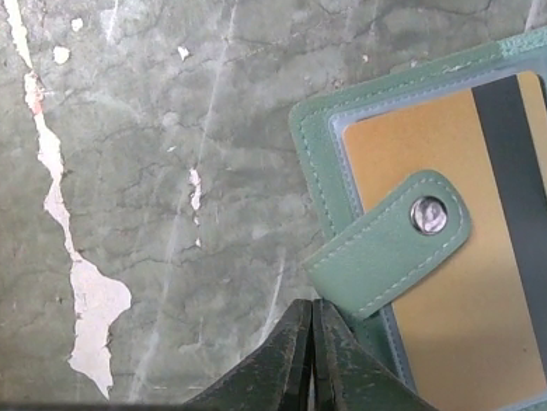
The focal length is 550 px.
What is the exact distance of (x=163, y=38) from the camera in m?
0.146

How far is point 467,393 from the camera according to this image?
0.143 m

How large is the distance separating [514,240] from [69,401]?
0.130m

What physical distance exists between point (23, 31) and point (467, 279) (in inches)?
5.16

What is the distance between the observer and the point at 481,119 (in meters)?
0.139

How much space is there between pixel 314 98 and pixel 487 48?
47 mm

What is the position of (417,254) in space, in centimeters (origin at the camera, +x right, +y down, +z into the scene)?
(3.7, 1.3, 13.8)

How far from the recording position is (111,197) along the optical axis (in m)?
0.150

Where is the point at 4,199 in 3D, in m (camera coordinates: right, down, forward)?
(-0.071, -0.001, 0.151)

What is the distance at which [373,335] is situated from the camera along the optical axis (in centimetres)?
14.3

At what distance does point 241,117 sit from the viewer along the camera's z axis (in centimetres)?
14.7

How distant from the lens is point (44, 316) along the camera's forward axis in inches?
6.03

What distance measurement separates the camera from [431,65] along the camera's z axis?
0.144m

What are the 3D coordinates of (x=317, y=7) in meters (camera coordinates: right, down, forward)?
(0.012, -0.051, 0.145)

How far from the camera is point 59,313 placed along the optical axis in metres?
0.153

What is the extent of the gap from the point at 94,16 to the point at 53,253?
63 millimetres

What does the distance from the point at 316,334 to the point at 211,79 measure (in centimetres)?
7.2
